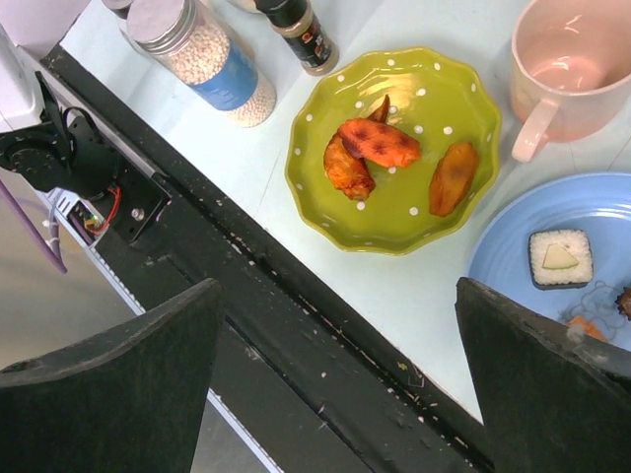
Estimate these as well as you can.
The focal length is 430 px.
Range to the blue plate @ x=629, y=212?

29.9 cm

Which is at less depth: the spot at pixel x=283, y=177 or the spot at pixel x=580, y=53?

The spot at pixel x=580, y=53

the depth at the black frame rail @ x=314, y=345?

38.5 cm

Tell me the distance between the black frame rail @ x=314, y=345 and the blue plate @ x=629, y=212.

27.5 cm

Distance of the spot at pixel x=568, y=364 relative to the spot at pixel x=259, y=165?

40.2 cm

Say the depth of the spot at pixel x=473, y=349.

12.8 cm

Give the 3D distance separating the spot at pixel x=401, y=64 and the spot at pixel x=580, y=53.

14.9 cm

Give me the depth of the spot at pixel x=489, y=266.

32.7 cm

